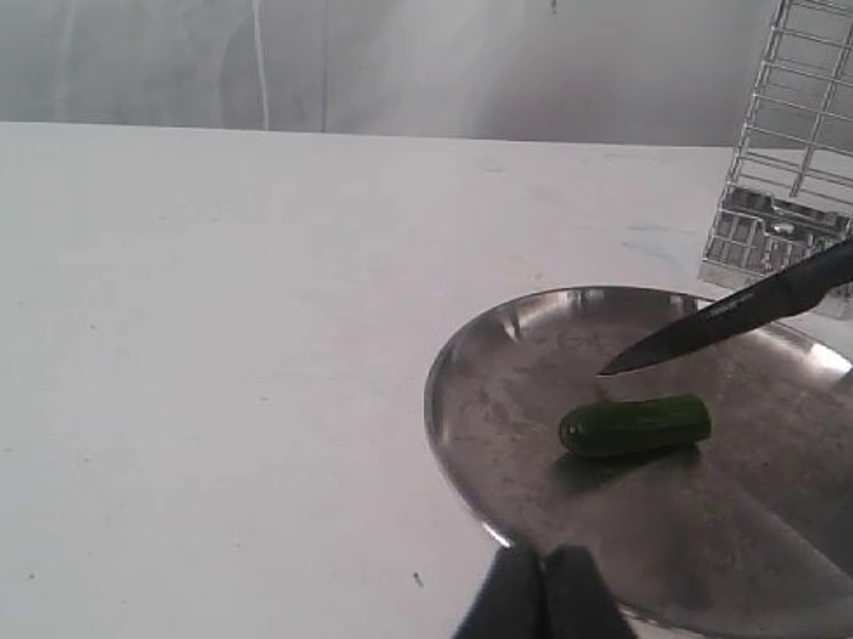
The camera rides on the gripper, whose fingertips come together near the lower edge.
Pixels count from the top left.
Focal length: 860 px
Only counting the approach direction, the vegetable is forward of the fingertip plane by 10.2 inches.
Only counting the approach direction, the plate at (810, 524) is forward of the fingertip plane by 9.5 inches.
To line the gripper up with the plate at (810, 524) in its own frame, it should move 4.9 inches right and 4.9 inches down.
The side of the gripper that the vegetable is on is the right.
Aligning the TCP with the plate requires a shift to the right.
